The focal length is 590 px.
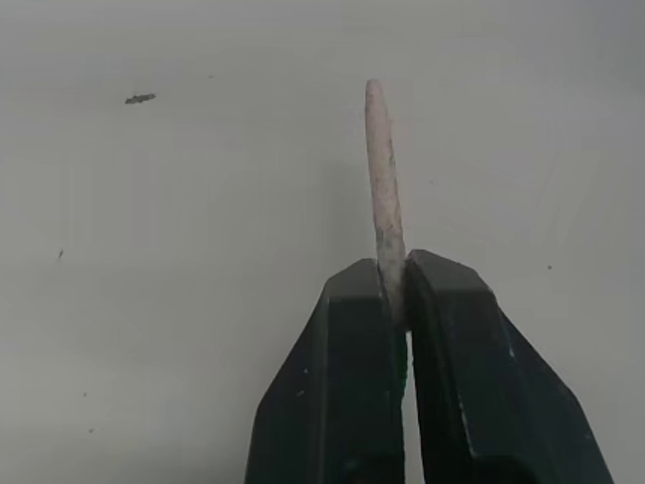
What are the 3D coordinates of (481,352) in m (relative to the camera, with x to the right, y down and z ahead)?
(0.018, 0.013, 0.068)

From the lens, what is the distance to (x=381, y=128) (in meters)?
0.114

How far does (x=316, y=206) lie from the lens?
0.132m

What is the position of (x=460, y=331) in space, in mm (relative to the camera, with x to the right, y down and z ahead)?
(16, 11, 70)

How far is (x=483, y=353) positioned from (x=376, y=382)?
0.013 m

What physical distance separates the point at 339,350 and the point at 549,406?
2.4 cm

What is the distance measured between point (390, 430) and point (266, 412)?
0.047ft

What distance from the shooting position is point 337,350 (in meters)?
0.069

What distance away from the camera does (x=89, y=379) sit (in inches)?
4.34

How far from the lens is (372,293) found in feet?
0.257

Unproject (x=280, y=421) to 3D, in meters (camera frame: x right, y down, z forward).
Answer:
(-0.005, 0.020, 0.065)

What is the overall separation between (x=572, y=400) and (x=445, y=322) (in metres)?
0.016

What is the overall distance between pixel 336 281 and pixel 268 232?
48mm

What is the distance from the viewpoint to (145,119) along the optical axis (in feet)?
0.481

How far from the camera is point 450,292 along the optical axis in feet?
0.249

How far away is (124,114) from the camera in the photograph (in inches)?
5.80

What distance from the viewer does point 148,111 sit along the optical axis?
148 mm

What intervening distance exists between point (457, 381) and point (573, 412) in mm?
13
